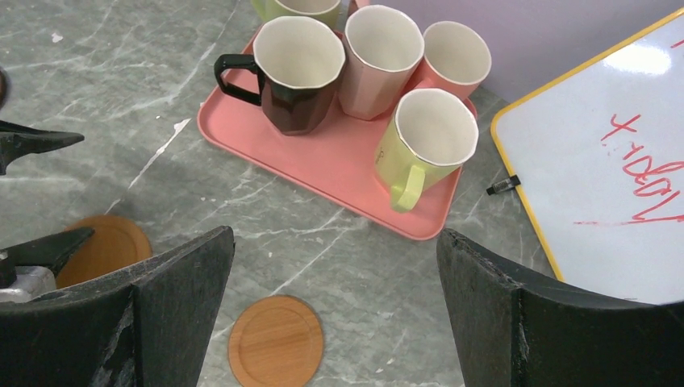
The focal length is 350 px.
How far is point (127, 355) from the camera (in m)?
0.079
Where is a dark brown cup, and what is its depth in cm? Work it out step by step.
Pixel: (298, 60)
Endpoints: (259, 105), (317, 21)
Size in the image = sqrt((317 - 259)^2 + (105 - 21)^2) = 102 px
True size ≈ 10.1 cm
Depth = focal length * true size / size in the image = 350 * 10.1 / 102 = 34.7 cm
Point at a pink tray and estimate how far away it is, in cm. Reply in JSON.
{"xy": [321, 160], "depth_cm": 41.1}
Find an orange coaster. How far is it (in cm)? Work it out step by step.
Pixel: (277, 334)
Endpoints: (229, 341), (323, 341)
Size in the image = 323 - 229 = 94 px
True size ≈ 8.8 cm
Depth = focal length * true size / size in the image = 350 * 8.8 / 94 = 32.8 cm
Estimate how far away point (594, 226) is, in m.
0.376
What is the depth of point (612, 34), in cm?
38.8
